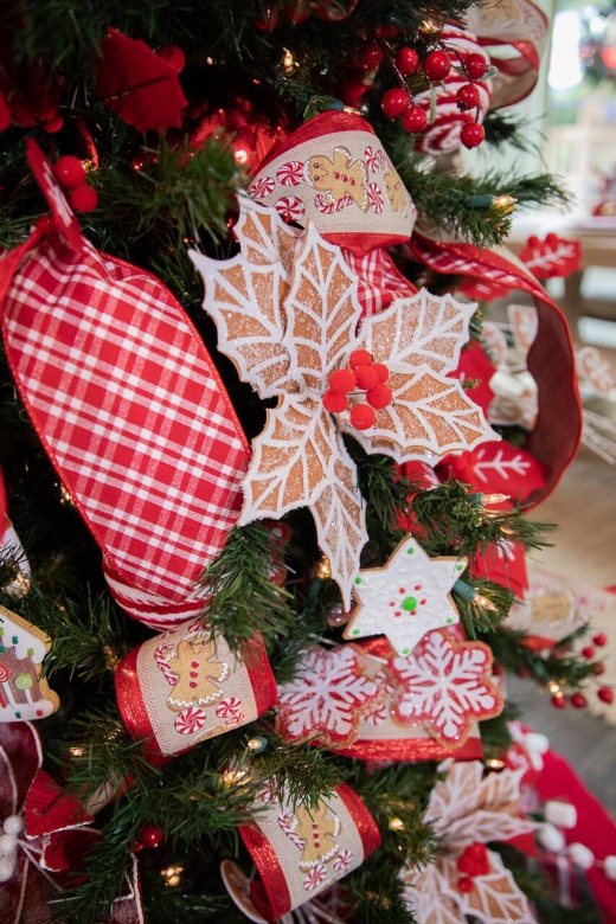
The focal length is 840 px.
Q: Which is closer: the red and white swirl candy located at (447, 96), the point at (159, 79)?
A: the point at (159, 79)
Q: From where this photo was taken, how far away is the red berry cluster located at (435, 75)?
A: 55.7 cm
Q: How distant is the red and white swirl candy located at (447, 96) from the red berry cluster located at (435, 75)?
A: 8.7 cm
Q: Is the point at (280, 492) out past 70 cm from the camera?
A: no
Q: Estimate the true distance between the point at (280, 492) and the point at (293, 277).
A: 13.0 cm
